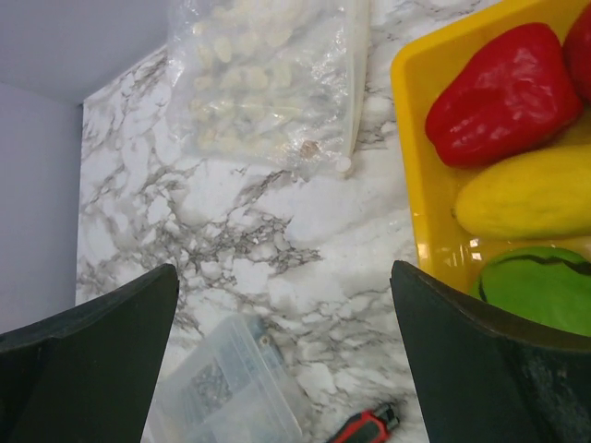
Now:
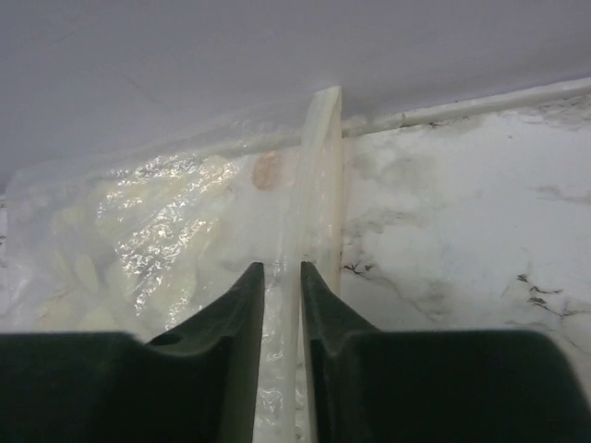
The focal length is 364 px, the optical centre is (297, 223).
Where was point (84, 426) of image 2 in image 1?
on the gripper
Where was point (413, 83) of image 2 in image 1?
out of view
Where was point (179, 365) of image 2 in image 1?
on the gripper
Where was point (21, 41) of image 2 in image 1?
out of view
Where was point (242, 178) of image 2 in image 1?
out of view
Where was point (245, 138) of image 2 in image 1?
out of view
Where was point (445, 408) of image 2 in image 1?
on the gripper
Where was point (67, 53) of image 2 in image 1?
out of view
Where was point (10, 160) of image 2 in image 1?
[130, 32]
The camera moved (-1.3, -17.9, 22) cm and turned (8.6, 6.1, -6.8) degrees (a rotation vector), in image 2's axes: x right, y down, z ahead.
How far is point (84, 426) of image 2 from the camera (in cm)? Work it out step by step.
In image 1: it moves with the camera, so can't triangulate
Depth ≈ 2.9 cm
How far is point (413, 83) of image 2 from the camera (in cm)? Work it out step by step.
In image 1: out of view, so can't triangulate
Depth ≈ 18.3 cm
